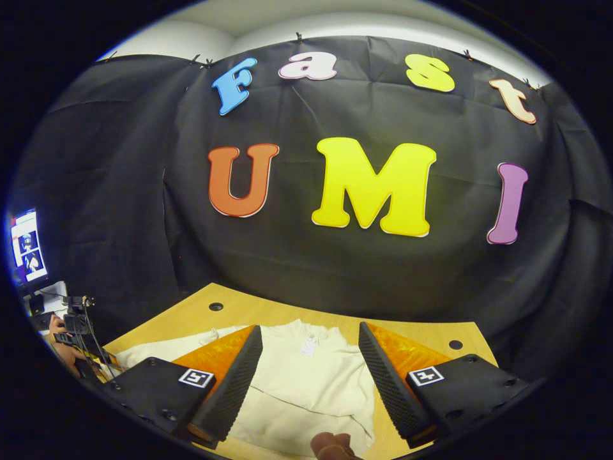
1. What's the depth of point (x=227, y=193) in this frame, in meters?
0.704 meters
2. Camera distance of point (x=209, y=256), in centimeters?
78.2 centimeters
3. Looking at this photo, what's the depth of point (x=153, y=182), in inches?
26.2 inches
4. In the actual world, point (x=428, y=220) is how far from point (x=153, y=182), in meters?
1.037 meters
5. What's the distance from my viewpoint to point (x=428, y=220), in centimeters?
52.6 centimeters
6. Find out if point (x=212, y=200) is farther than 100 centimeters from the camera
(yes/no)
No
